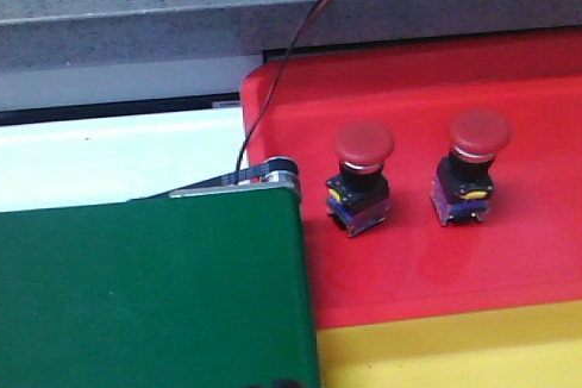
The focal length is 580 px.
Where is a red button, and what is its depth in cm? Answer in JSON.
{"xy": [362, 142], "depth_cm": 36.0}
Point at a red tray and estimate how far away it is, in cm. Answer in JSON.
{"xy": [563, 236], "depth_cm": 40.2}
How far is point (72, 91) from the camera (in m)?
0.492
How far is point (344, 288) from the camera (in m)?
0.388
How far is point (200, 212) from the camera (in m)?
0.344
